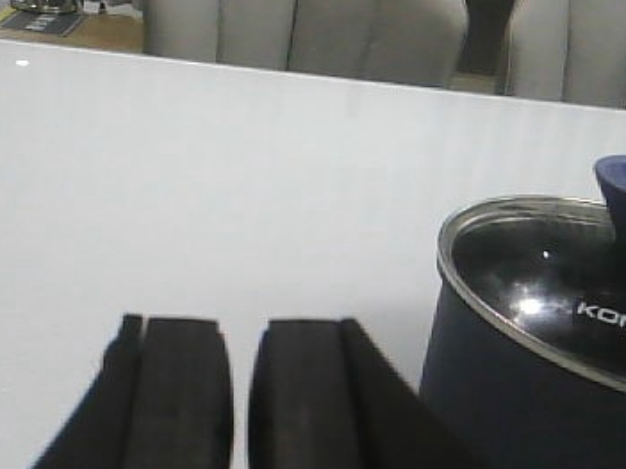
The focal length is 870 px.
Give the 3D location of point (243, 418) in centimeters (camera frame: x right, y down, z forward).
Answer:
(-3.3, 8.6, 41.9)

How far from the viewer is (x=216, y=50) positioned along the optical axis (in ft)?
4.319

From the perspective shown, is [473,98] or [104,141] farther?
[473,98]

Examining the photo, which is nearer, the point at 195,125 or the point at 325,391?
the point at 325,391

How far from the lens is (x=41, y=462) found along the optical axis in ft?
0.271

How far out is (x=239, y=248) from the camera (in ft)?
1.816

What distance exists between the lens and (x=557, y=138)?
0.836 meters

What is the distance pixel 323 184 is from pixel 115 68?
29.8cm

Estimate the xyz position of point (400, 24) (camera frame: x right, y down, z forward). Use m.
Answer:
(0.130, -0.313, 1.297)

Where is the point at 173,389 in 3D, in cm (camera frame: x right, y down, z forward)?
(-1.5, 1.7, 9.7)

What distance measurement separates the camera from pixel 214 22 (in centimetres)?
129.7

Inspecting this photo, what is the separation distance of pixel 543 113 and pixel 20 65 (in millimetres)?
519

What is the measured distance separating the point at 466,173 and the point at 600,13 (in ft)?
2.418

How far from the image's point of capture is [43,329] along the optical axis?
17.51 inches

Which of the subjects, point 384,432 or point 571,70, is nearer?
point 384,432

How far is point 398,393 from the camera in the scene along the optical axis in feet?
0.323

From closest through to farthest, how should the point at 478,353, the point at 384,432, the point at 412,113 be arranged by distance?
the point at 384,432
the point at 478,353
the point at 412,113

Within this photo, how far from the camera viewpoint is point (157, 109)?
0.758 m

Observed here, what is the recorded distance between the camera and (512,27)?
4.112ft

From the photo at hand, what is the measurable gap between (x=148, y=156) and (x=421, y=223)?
0.213 meters

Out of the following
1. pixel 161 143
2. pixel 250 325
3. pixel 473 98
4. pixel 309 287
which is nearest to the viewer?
pixel 250 325

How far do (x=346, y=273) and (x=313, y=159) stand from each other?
18.1 cm

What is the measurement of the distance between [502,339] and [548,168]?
17.56 inches
